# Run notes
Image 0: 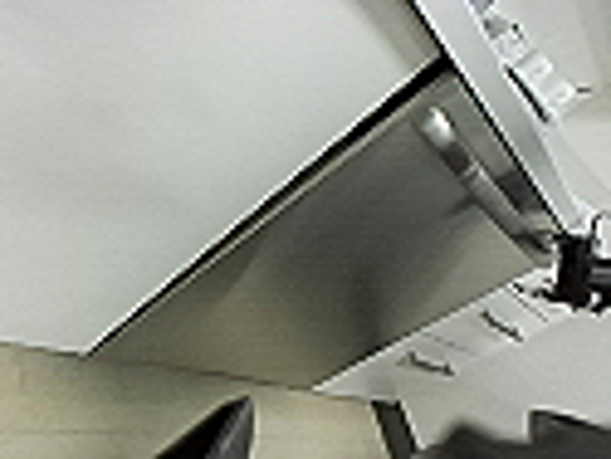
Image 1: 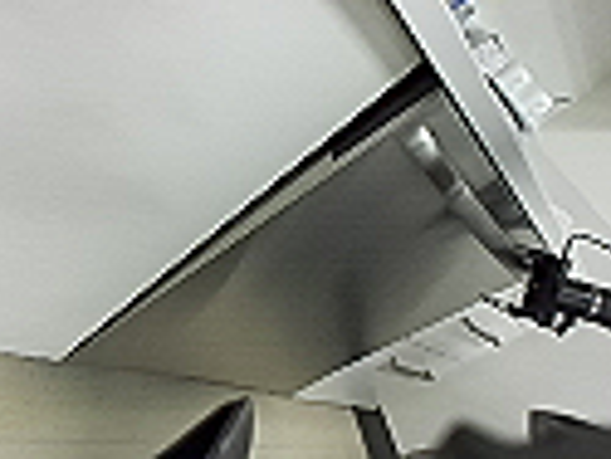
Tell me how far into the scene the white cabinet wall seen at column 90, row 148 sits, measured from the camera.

47.9 cm

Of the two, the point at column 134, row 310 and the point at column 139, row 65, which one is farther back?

The point at column 134, row 310

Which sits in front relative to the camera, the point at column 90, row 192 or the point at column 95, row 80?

The point at column 95, row 80

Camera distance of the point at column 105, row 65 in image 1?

41.8 cm

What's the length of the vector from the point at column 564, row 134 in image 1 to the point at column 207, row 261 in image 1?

140.7 cm

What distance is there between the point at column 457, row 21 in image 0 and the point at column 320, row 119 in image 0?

17.1 cm

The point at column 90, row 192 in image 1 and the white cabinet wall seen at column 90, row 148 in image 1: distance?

6.4 cm

